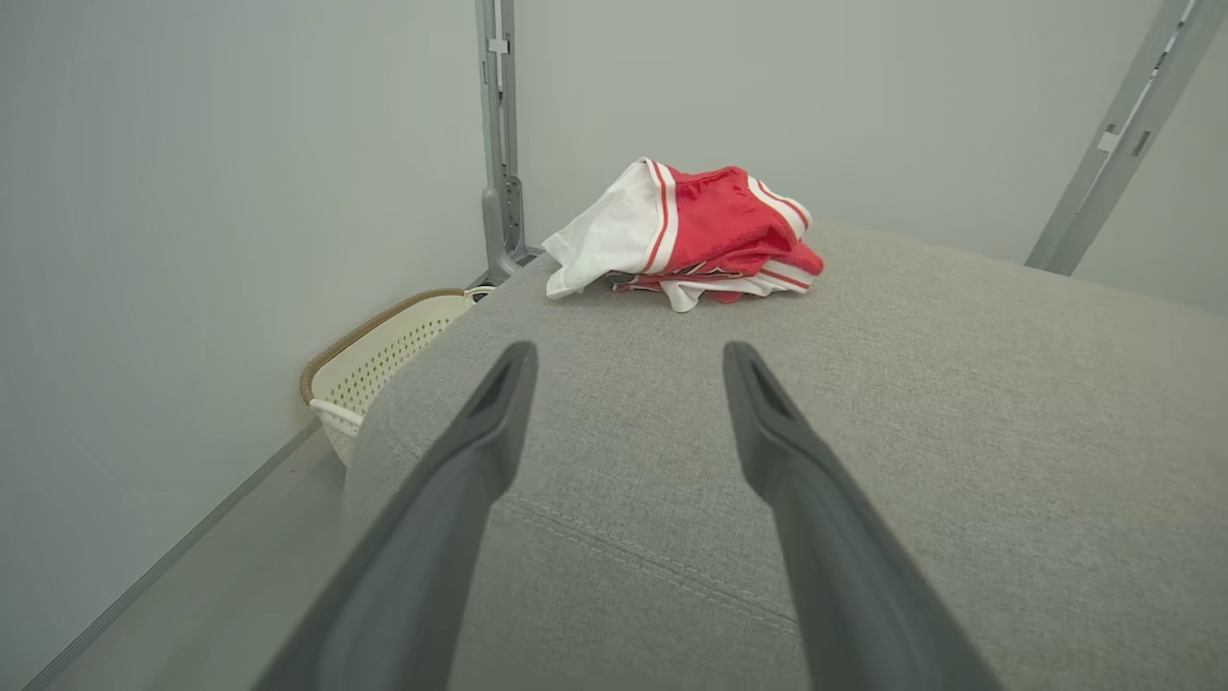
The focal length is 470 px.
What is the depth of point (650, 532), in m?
0.232
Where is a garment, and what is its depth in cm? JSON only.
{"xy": [684, 233], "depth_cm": 34.5}
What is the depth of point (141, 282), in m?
0.374
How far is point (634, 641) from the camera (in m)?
0.227
